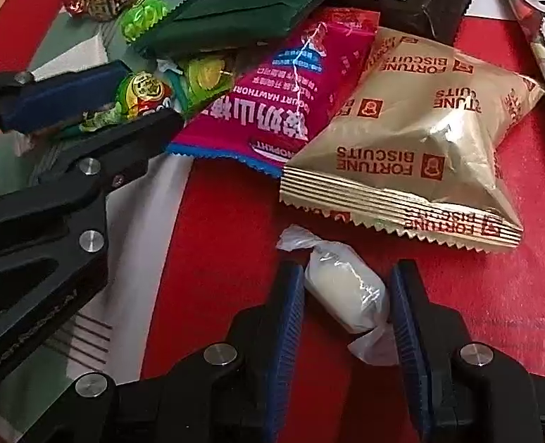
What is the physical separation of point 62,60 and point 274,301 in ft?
0.52

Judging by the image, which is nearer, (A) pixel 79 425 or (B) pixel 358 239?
(A) pixel 79 425

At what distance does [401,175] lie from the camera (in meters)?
0.11

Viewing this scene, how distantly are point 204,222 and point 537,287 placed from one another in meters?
0.12

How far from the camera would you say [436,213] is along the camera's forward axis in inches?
4.28

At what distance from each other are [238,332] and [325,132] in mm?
56

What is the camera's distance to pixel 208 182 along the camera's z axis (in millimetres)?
163

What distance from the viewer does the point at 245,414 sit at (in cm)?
7.1

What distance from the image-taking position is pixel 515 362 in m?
0.07

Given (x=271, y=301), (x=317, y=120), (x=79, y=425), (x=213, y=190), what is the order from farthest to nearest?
(x=213, y=190) → (x=317, y=120) → (x=271, y=301) → (x=79, y=425)

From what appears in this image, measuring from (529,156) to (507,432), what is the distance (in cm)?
10.4

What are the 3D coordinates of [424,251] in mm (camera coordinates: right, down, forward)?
(47, 10, 130)

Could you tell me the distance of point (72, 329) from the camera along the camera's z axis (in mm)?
165

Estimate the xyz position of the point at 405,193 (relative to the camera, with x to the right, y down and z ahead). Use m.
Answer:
(0.035, -0.007, 0.110)

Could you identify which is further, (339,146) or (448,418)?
(339,146)

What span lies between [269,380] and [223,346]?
13 mm

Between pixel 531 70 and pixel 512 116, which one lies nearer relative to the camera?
pixel 512 116

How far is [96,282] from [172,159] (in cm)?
7.2

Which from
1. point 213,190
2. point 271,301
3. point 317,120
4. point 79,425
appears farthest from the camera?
point 213,190

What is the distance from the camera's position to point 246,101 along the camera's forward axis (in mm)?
131

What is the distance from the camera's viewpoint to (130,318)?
157 millimetres

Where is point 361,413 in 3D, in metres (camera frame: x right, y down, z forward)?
(0.025, 0.060, 0.123)

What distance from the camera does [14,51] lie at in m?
0.24
